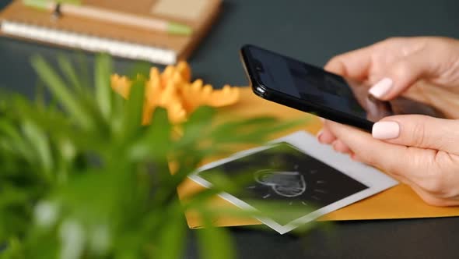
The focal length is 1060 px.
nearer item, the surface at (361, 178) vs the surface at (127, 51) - The surface at (361, 178).
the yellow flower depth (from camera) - 71.1 cm.
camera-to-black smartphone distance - 68.6 cm.
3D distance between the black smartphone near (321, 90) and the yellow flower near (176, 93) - 9.9 cm.
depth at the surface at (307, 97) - 65.7 cm.
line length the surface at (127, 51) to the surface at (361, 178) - 21.9 cm.
